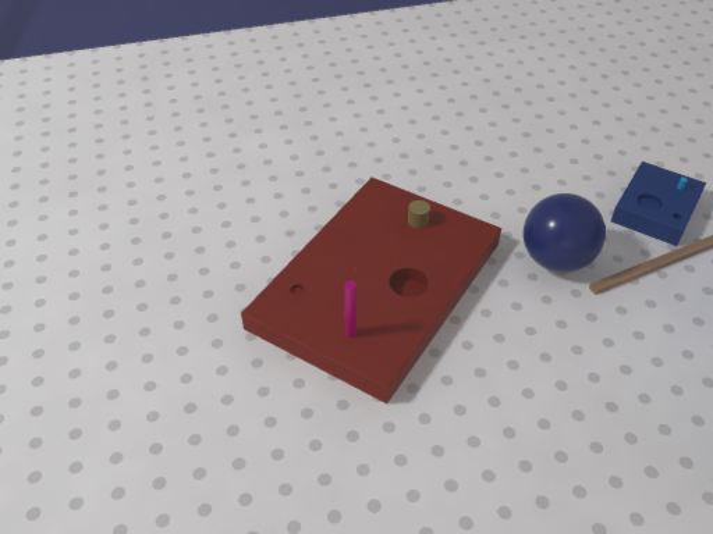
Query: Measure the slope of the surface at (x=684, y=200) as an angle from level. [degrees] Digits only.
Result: 0
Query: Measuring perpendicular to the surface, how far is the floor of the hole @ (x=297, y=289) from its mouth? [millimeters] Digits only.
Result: 3
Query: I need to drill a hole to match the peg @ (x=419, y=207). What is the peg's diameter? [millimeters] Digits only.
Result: 17
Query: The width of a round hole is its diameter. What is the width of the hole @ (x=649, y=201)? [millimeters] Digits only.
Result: 20
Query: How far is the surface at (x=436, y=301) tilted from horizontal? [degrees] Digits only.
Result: 0
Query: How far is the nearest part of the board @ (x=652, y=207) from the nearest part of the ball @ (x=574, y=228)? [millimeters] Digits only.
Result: 43
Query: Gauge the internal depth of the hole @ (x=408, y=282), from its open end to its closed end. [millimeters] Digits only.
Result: 12
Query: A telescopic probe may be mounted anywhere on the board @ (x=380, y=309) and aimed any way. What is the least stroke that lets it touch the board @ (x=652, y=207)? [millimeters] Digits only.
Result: 102
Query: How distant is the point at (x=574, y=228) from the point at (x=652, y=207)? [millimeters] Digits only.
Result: 119
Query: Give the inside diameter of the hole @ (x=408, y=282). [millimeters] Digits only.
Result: 30
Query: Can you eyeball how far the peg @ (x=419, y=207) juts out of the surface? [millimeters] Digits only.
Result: 15
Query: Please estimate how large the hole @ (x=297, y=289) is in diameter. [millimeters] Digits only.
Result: 10
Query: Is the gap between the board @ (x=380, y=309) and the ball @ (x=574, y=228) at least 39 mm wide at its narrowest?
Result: no
